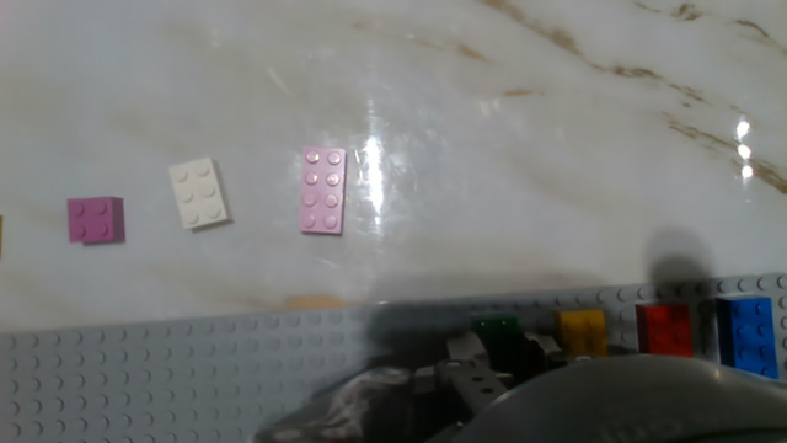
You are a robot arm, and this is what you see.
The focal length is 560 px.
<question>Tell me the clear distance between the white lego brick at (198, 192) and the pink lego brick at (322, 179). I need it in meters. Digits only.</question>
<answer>0.026</answer>
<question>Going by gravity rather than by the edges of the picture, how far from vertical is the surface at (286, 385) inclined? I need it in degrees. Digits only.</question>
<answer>89</answer>
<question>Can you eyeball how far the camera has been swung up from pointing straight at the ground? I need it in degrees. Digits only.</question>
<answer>4</answer>
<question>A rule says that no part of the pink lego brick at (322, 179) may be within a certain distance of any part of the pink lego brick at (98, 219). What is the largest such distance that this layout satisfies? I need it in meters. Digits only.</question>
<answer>0.065</answer>
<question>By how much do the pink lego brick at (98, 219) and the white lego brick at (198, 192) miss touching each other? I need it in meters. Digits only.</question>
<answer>0.020</answer>
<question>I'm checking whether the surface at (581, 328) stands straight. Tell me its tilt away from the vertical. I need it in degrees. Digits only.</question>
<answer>88</answer>
